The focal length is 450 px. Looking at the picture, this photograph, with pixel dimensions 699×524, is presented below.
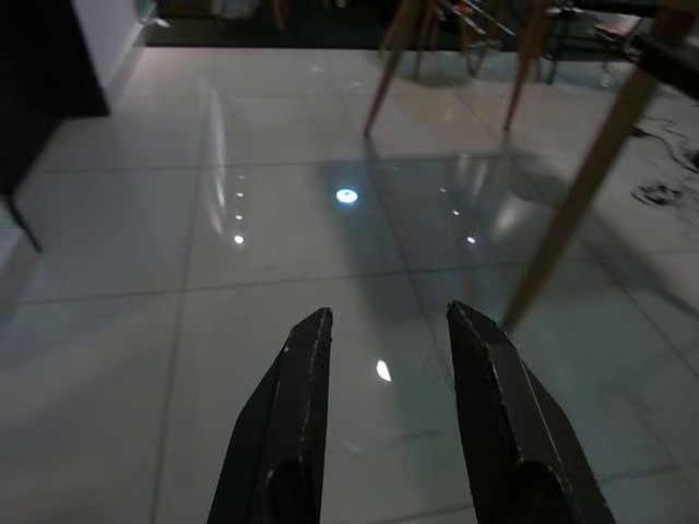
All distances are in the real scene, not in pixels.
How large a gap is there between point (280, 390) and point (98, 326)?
0.93 meters

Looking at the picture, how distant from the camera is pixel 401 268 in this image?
1.05 metres

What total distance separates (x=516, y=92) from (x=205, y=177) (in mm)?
1074

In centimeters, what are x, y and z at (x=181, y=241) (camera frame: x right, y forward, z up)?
(-40.2, 105.0, 5.2)

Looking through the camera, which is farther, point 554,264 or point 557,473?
point 554,264

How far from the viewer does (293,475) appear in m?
0.07

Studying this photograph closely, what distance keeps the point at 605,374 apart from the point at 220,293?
2.643ft

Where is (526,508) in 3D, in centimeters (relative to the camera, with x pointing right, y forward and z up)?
(2.6, 6.8, -3.7)

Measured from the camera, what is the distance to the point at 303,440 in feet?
0.23

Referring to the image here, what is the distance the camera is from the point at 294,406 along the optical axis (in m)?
0.07

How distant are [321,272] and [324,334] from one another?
922 mm

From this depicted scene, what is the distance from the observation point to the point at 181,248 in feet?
3.40

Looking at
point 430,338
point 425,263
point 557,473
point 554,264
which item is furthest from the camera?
point 425,263

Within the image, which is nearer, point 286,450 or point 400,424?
point 286,450

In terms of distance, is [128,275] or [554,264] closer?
[554,264]

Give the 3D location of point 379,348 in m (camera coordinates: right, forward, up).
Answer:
(0.052, 0.885, -0.168)

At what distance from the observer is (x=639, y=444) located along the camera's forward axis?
2.640 ft

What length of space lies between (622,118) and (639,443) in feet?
1.89

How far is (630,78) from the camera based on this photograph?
2.074 feet

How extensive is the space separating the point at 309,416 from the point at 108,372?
34.30 inches

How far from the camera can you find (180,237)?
3.475ft

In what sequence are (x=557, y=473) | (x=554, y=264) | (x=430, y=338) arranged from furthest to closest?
(x=430, y=338)
(x=554, y=264)
(x=557, y=473)

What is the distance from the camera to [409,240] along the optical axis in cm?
112.8
